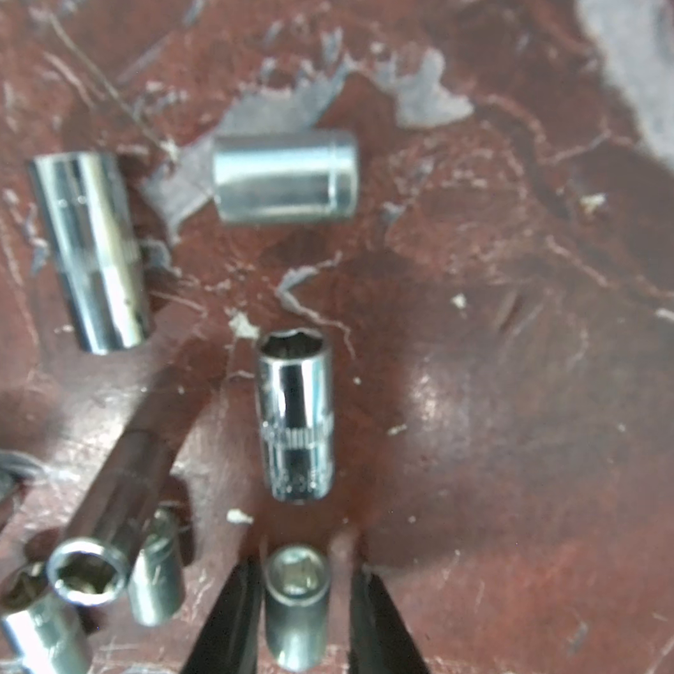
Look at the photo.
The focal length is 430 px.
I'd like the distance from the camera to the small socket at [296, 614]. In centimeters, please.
It's roughly 8.6 cm from the lens.

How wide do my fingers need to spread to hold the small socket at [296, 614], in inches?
That'd be about 0.5 in.

